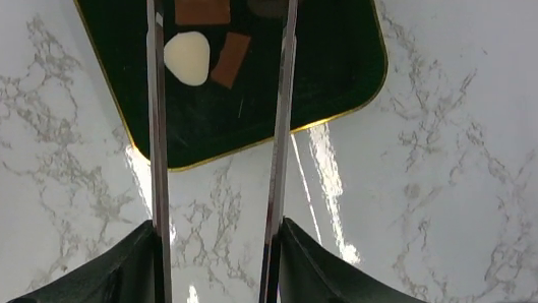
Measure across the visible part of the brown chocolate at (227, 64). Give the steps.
Physical size ≈ 3.4 cm
Edges: (220, 83), (241, 34)
Size in the image = √((241 − 220)² + (83 − 34)²) = 53 px
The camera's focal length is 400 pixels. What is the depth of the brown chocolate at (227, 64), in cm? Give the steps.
Depth = focal length × physical size ÷ size in the image = 400 × 3.4 ÷ 53 = 25.7 cm
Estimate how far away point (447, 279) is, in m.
0.324
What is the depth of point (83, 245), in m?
0.318
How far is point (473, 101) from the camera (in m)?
0.292
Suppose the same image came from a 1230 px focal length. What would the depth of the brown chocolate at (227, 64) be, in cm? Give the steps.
Depth = focal length × physical size ÷ size in the image = 1230 × 3.4 ÷ 53 = 78.9 cm
